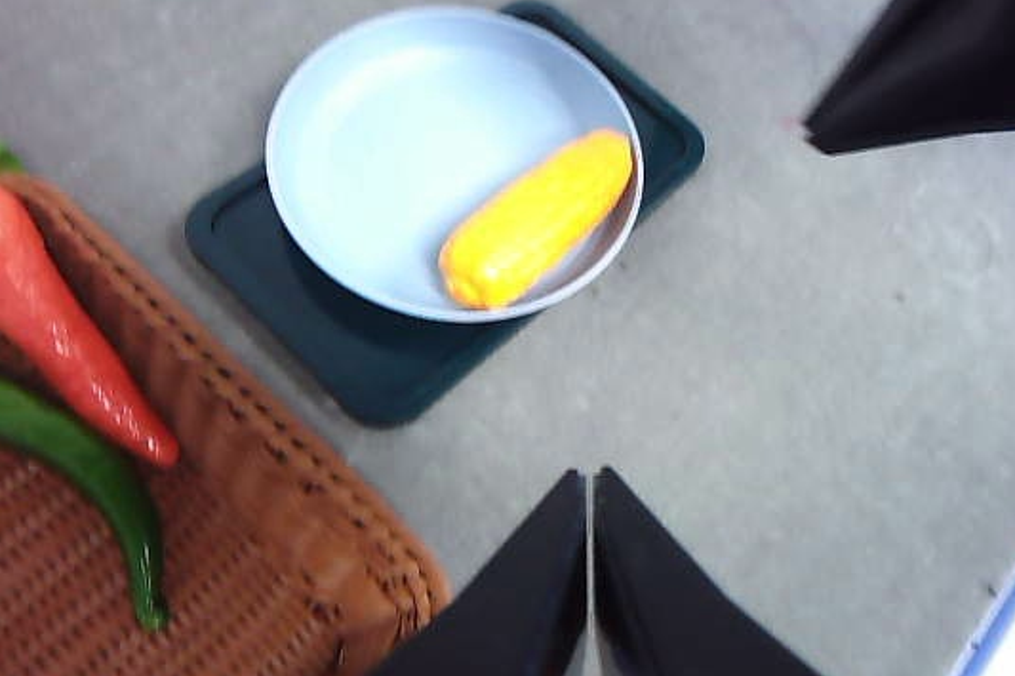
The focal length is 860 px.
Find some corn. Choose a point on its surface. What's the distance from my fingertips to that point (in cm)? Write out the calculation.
Where the fingertips would meet: pixel (598, 492), depth ≈ 12.3 cm
Corn: pixel (536, 218), depth ≈ 45.8 cm
Ahead = object depth - fingertip depth = 45.8 - 12.3 = 33.5 cm
Right of the fingertips ≈ -3.1 cm
Down from the fingertips ≈ -6.5 cm
Total distance = √(ahead² + right² + down²) = √(33.5² + (-3.1)² + (-6.5)²) = 34.3 cm
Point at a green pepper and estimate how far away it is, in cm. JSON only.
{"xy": [82, 484], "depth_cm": 36.6}
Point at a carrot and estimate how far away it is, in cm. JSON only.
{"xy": [63, 330], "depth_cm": 37.8}
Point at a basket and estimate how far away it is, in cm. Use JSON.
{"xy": [256, 591], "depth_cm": 37.7}
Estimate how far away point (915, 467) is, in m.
0.47
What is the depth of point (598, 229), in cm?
49.1
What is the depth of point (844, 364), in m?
0.50
